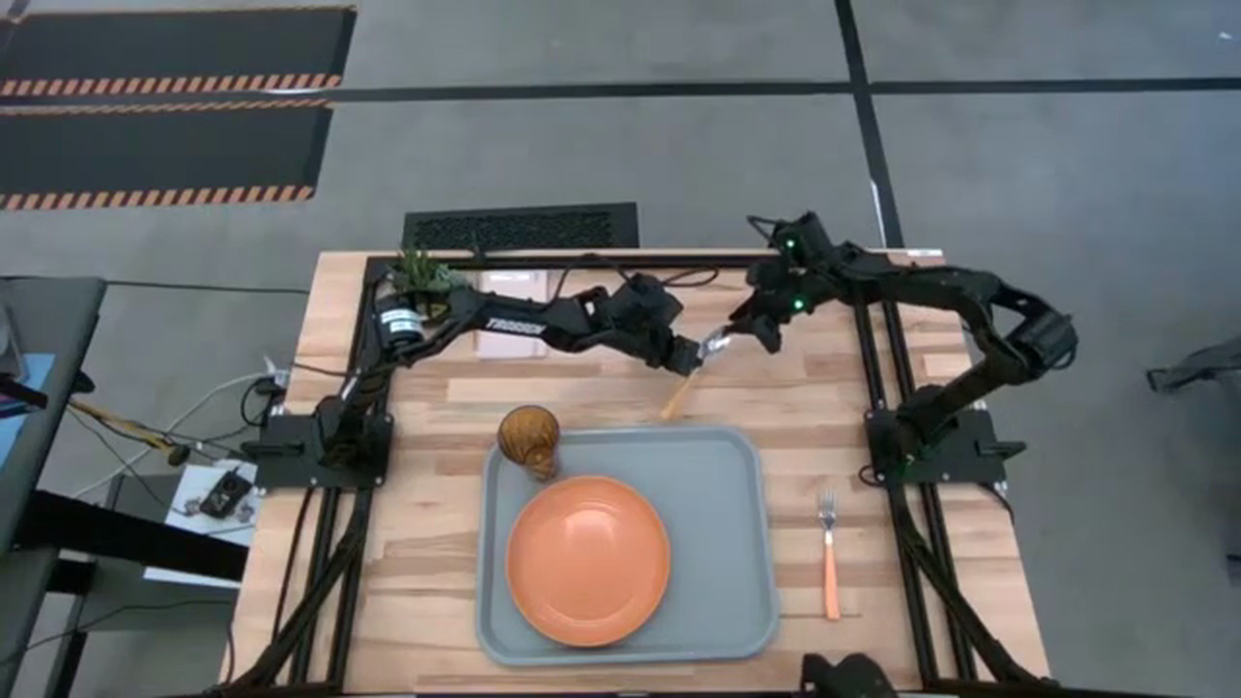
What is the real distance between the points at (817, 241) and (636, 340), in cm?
30.3
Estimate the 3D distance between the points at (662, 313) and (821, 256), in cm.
25.0
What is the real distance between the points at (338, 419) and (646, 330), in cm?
46.9
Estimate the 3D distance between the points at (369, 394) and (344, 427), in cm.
8.8
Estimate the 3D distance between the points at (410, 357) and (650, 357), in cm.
38.1
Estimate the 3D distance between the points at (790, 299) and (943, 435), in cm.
31.2
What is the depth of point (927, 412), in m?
0.885
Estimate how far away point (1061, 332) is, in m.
0.670
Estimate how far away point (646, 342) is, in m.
0.960
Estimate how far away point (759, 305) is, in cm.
104.5
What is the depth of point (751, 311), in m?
0.982
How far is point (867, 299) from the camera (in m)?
0.852
